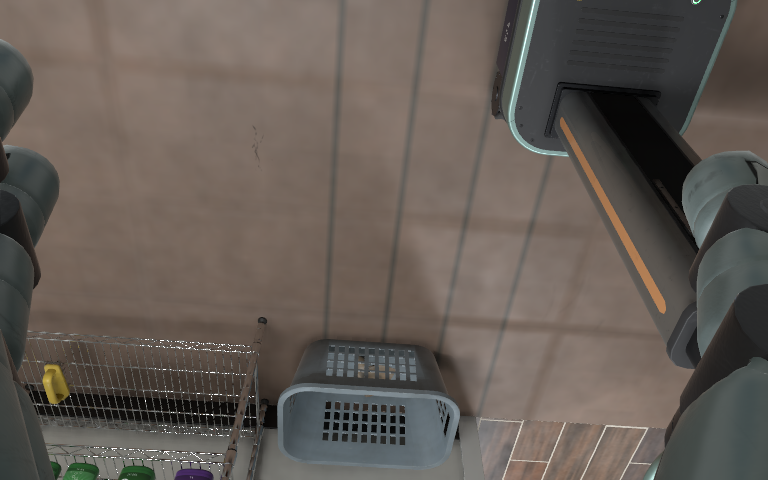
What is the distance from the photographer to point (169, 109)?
1656mm

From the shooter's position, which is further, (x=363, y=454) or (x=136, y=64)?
(x=363, y=454)

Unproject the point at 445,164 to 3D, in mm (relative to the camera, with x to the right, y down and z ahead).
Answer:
(174, -213, 1752)

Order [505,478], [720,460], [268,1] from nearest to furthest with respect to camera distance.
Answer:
[720,460] → [268,1] → [505,478]

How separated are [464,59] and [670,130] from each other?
56.4cm

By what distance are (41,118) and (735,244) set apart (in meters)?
1.881

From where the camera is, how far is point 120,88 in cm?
162.2

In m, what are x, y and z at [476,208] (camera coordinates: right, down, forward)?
(0.274, -0.093, 1.838)

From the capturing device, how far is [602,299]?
6.709 ft

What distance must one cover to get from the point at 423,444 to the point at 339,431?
0.300 m

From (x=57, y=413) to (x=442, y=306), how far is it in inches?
56.73

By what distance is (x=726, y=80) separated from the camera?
160.7cm

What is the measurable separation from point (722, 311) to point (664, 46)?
1392 millimetres

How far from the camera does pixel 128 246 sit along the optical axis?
1921mm

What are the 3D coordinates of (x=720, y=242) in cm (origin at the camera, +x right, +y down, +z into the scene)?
(5.7, 0.0, 10.5)

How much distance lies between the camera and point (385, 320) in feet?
6.893

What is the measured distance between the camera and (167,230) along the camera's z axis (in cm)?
188.6

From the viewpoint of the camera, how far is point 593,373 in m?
2.252

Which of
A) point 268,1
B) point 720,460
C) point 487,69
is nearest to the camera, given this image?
point 720,460

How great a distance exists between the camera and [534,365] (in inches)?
87.71

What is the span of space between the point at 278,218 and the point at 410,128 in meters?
0.488

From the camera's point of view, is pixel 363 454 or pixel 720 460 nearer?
pixel 720 460

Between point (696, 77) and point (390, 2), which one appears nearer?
point (696, 77)
